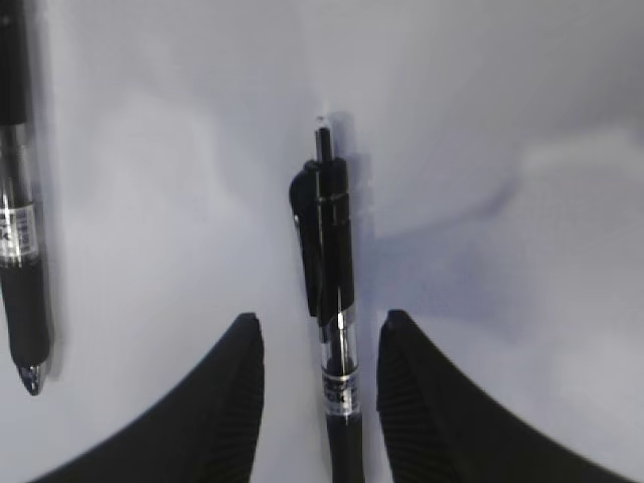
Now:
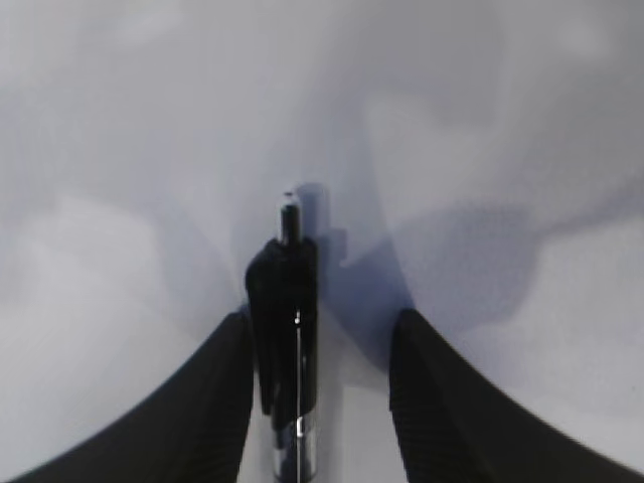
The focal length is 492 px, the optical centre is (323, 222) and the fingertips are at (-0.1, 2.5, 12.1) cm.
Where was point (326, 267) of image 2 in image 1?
[355, 184]
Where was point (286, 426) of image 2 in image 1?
[328, 323]
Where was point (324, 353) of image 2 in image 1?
[358, 259]
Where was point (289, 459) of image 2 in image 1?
[332, 352]
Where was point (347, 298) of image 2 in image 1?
[375, 218]
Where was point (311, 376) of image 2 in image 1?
[347, 273]
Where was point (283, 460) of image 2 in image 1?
[328, 353]
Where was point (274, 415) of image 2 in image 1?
[319, 313]
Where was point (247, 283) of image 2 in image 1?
[291, 198]
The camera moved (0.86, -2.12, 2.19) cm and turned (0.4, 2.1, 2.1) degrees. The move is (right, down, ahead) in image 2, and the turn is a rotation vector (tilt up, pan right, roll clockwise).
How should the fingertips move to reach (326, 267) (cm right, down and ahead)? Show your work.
Match in image 1: (355, 184)
Lens distortion: small
Corrected for the turn = (355, 184) rotated by (-0.4, -2.1, -2.1) degrees = (336, 187)
Parallax in y = 187 - 267 = -80 px
Pixels from centre = 187 - 222 = -35 px
Depth = (focal length * move down - pixels from centre * move ahead) / parallax = (492 * (-2.12) - (-35) * 2.19) / (-80) = (-1043.04 - (-76.65)) / (-80) = -966.39 / (-80) = 12.1 cm
Right of the camera = (x - centre x) * depth / focal length = (326 - 323) * 12.1 / 492 = 0.1 cm
Down from the camera = (y - centre y) * depth / focal length = (267 - 222) * 12.1 / 492 = 1.1 cm
Offset = (right, down, depth) - fingertips = (0.1, 1.1, 12.1) - (-0.1, 2.5, 12.1) = (0.2, -1.4, 0.0) cm
Between the fingers? maybe
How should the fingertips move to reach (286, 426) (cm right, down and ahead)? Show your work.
Match in image 1: (328, 323)
Lens distortion: small
Corrected for the turn = (328, 323) rotated by (-0.4, -2.1, -2.1) degrees = (314, 327)
Parallax in y = 327 - 426 = -99 px
Pixels from centre = 327 - 222 = 105 px
Depth = (focal length * move down - pixels from centre * move ahead) / parallax = (492 * (-2.12) - 105 * 2.19) / (-99) = (-1043.04 - 229.95) / (-99) = -1272.99 / (-99) = 12.9 cm
Right of the camera = (x - centre x) * depth / focal length = (286 - 323) * 12.9 / 492 = -1.0 cm
Down from the camera = (y - centre y) * depth / focal length = (426 - 222) * 12.9 / 492 = 5.3 cm
Offset = (right, down, depth) - fingertips = (-1.0, 5.3, 12.9) - (-0.1, 2.5, 12.1) = (-0.9, 2.8, 0.8) cm
Between the fingers? no
